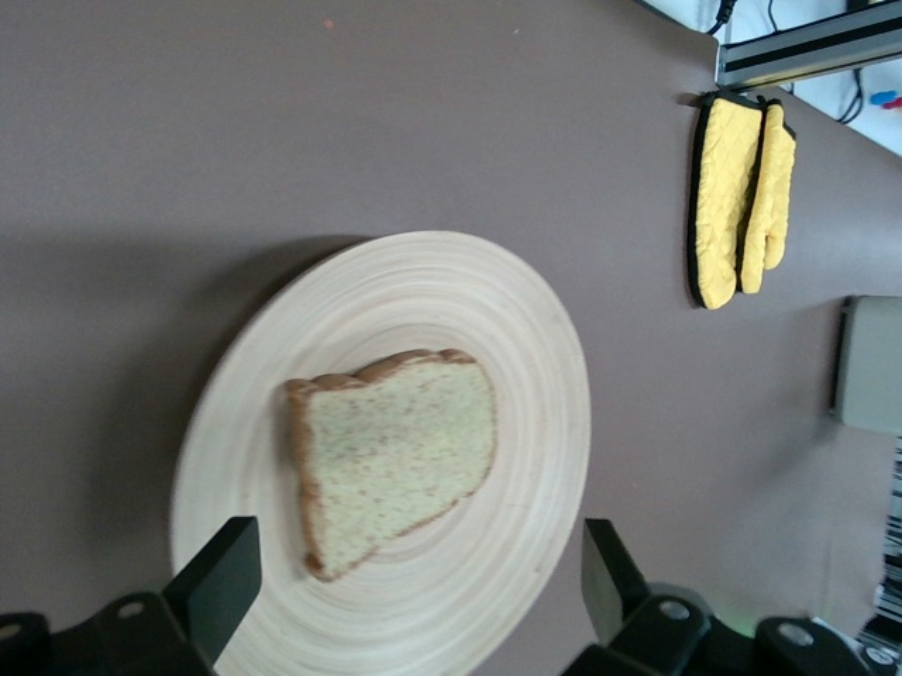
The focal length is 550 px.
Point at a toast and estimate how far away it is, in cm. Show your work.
Pixel: (396, 457)
Opposite edges: (384, 358), (406, 532)
Apparent size = √((406 − 384)² + (532 − 358)²) = 175 px
True size ≈ 11.2 cm
Distance = focal length × true size / apparent size = 550 × 11.2 / 175 = 35.2 cm
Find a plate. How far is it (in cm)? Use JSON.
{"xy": [537, 410], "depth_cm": 42.4}
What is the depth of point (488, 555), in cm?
41.1
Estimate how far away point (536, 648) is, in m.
0.503
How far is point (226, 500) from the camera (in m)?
0.271
